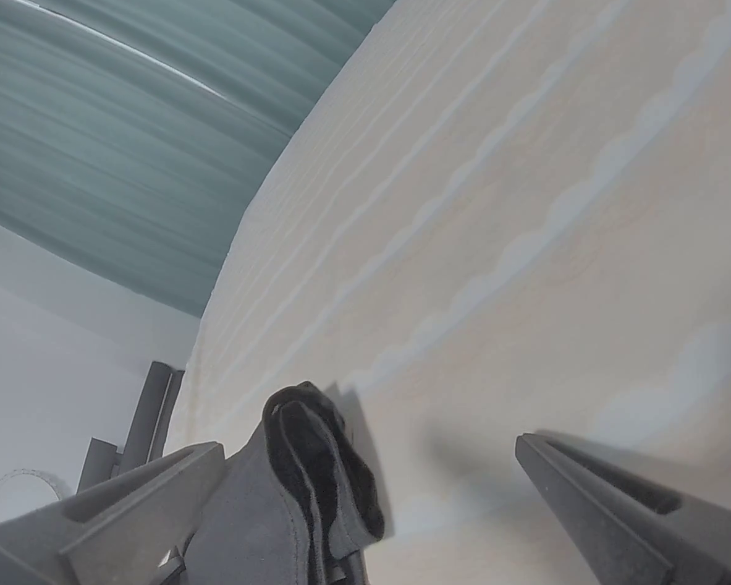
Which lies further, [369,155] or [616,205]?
[369,155]

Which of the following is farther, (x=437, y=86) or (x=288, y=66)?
(x=288, y=66)

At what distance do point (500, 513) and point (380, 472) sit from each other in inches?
2.41

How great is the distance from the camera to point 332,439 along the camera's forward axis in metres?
0.151

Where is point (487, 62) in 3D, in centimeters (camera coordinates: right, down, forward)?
(9.4, -17.6, 20.4)

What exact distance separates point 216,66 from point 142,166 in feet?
2.340

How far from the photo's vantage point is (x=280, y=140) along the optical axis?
1483mm

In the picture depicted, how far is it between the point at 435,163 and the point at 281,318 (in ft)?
0.720

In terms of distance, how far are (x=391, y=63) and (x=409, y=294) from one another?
454mm

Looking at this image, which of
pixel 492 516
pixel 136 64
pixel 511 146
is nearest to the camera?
pixel 492 516

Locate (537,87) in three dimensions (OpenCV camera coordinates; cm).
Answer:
(9.8, -11.6, 14.9)

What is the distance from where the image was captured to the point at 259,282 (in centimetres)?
48.7

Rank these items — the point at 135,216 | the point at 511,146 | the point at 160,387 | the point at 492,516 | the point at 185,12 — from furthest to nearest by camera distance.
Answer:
the point at 160,387 > the point at 135,216 > the point at 185,12 > the point at 511,146 > the point at 492,516

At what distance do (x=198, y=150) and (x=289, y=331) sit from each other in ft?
5.295

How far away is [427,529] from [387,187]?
229mm

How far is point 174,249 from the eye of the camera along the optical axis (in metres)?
1.895

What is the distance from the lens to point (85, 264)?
187.0 cm

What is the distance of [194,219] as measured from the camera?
1.763 meters

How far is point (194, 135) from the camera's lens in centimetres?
140.6

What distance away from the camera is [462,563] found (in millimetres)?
87

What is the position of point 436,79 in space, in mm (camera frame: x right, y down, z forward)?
(68, -201, 265)

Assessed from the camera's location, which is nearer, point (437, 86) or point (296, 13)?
point (437, 86)

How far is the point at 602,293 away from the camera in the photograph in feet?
0.294
